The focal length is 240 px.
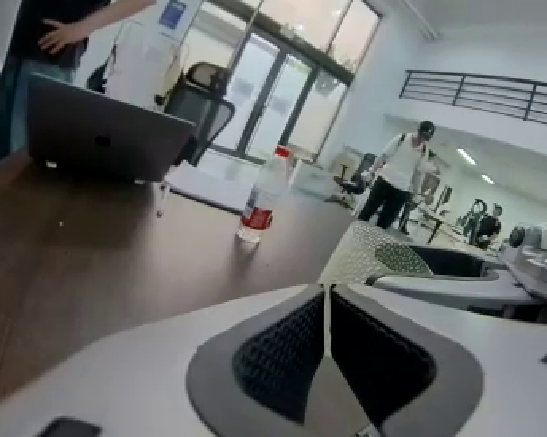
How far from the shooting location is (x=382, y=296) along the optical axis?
0.308ft

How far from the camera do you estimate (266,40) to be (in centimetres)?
358.0

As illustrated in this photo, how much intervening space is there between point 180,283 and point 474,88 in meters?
5.353

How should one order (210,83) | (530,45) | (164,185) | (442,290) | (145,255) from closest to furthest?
(442,290)
(145,255)
(164,185)
(210,83)
(530,45)

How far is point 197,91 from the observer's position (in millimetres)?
1314

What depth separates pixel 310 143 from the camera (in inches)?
190.50

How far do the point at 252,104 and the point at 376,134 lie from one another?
9.423 ft

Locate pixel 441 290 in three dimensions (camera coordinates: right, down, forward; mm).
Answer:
(85, 41, 108)

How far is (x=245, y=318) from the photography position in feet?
0.281

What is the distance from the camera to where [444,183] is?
14.873 feet

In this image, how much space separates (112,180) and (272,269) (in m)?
0.423

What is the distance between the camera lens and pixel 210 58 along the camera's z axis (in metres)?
3.483

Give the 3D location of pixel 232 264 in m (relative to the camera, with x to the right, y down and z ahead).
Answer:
(-0.077, 0.088, 0.472)

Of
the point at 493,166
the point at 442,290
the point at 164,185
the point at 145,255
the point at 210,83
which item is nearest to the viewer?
the point at 442,290

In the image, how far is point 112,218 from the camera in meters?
0.431

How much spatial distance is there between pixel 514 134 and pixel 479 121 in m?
0.699

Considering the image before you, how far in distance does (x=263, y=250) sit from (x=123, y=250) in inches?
11.19

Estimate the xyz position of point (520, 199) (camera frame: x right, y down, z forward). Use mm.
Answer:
(4808, -132, 3247)

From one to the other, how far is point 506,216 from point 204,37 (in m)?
6.604

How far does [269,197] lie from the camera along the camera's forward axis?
0.523 meters

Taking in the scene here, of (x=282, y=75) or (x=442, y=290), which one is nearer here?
(x=442, y=290)

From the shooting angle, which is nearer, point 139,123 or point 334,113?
point 139,123

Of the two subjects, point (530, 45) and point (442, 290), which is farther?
point (530, 45)
